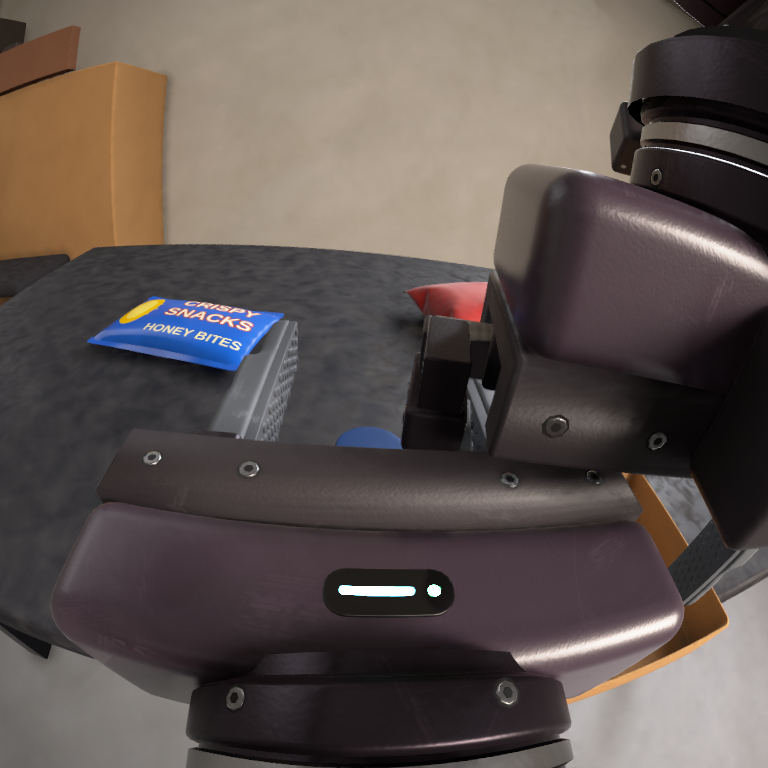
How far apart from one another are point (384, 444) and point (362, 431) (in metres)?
0.012

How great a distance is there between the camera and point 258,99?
4.695ft

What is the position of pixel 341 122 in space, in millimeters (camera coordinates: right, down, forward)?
(-197, -1212, 1543)

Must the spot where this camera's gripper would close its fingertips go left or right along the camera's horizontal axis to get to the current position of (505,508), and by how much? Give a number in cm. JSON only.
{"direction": "right", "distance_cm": 2.8}

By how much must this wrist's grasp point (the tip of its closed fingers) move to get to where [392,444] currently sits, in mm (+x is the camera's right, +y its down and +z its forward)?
(9, 42, 6)

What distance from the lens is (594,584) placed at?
0.173ft

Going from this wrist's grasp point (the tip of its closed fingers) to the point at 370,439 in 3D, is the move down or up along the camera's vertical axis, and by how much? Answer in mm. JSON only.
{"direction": "down", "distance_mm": 40}

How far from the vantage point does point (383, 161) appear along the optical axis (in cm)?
166.8

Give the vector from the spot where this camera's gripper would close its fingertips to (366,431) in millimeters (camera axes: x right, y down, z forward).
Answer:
(-2, 37, 11)

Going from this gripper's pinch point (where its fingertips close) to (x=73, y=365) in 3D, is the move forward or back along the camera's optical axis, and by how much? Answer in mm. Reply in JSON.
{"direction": "forward", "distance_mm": 337}

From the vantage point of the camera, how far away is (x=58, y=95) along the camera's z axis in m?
0.870

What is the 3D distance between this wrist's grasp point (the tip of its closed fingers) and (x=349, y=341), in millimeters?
517

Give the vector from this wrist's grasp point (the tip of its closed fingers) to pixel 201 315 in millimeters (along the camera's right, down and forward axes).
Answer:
(-296, -98, 434)

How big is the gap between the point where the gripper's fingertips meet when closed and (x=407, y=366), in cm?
46.8

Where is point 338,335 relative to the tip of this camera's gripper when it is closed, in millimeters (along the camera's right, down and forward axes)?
(-74, -70, 525)

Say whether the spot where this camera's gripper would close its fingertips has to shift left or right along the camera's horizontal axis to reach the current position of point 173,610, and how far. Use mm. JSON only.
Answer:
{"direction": "left", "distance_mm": 24}

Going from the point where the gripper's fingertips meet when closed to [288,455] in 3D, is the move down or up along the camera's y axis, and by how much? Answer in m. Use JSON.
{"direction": "down", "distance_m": 0.029}

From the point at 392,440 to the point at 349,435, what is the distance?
0.019 metres

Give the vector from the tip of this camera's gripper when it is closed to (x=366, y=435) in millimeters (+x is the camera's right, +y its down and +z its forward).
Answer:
(-2, 38, 9)
